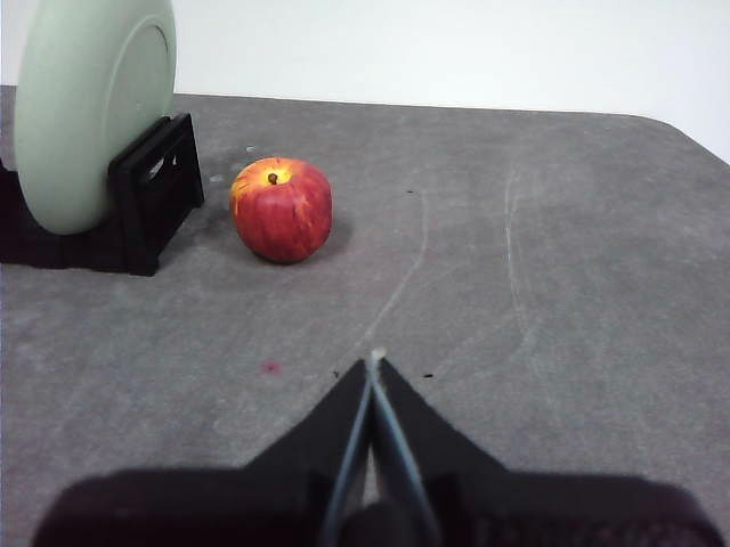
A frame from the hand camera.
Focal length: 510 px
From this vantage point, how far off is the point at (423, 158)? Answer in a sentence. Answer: Relative to the camera, the point at (423, 158) sits at a depth of 56.2 centimetres.
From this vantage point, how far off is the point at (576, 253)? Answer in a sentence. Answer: Relative to the camera, the point at (576, 253) sits at a depth of 40.9 centimetres.
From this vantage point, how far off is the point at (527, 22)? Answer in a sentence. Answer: Relative to the camera, the point at (527, 22) sits at a depth of 66.6 centimetres.
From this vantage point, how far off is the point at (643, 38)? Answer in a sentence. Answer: Relative to the camera, the point at (643, 38) sits at a depth of 67.1 centimetres.
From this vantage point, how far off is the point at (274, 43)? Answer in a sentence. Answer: Relative to the camera, the point at (274, 43) sits at a depth of 68.0 centimetres.
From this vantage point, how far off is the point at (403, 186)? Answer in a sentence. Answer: Relative to the camera, the point at (403, 186) sits at a depth of 50.0 centimetres.
